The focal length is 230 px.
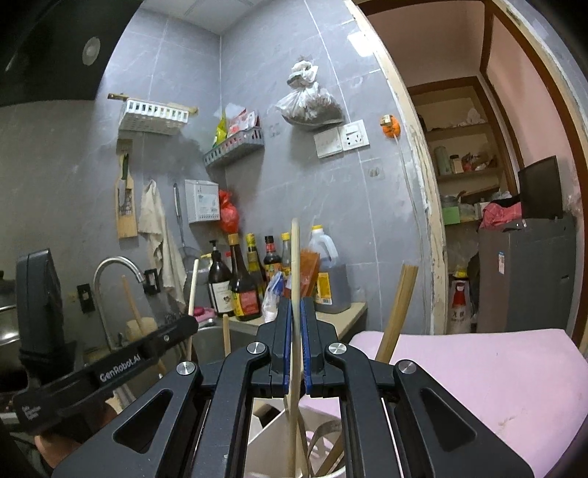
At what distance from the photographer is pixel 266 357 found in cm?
8.0

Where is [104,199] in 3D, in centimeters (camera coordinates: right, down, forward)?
(-58.4, -14.5, 51.4)

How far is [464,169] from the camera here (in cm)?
134.3

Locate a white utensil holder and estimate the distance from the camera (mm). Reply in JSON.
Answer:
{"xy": [270, 433], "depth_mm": 119}

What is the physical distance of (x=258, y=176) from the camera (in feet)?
2.737

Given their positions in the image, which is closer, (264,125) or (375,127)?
(375,127)

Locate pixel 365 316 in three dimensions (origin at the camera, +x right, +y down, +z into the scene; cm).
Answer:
(23.0, 22.1, 65.6)

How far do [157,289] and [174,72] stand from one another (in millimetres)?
941

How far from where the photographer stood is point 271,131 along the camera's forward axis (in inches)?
30.47

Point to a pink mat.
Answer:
(477, 374)

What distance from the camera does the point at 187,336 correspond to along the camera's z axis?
0.545 feet

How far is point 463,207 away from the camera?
135.0cm

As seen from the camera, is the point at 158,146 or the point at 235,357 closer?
the point at 235,357

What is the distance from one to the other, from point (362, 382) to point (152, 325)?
69.0cm

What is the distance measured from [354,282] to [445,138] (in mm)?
1689

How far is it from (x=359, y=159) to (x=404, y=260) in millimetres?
318

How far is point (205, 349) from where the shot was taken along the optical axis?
2.036 ft

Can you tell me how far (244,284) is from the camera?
2.172 feet
